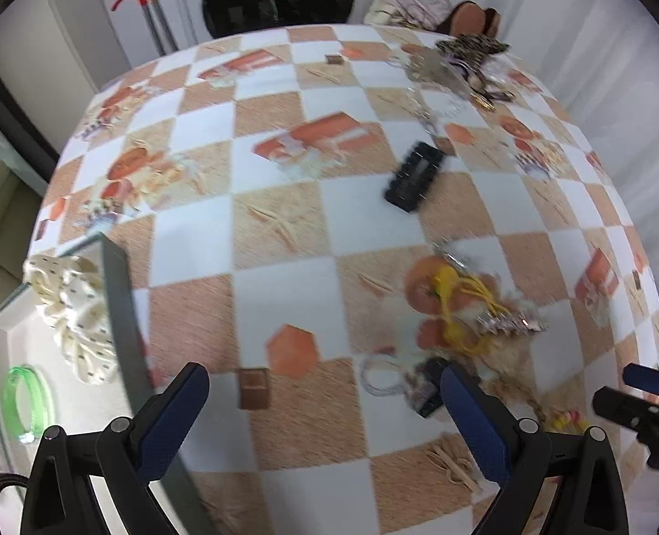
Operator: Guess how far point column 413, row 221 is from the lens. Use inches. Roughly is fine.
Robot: 8
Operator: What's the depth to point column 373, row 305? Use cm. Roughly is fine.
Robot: 17
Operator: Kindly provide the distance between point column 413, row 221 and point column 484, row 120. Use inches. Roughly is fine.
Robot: 7
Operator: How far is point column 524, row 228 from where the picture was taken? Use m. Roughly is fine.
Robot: 0.20
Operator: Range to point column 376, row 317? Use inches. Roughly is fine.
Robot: 7
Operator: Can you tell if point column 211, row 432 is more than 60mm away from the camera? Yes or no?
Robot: yes
